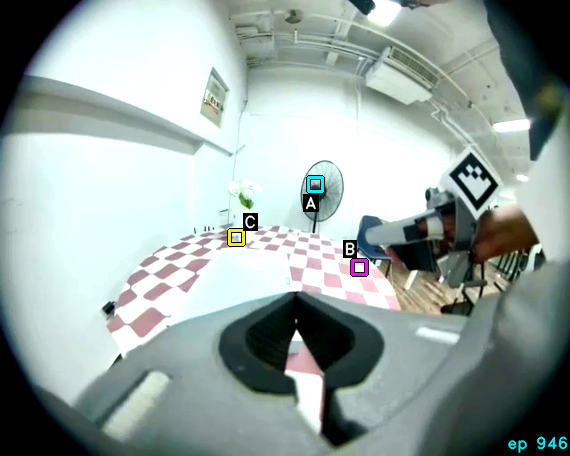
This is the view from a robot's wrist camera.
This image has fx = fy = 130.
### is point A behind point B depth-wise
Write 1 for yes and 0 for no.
1

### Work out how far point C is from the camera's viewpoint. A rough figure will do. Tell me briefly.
Close to 0.71 m.

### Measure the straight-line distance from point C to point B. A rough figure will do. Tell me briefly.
0.63 m

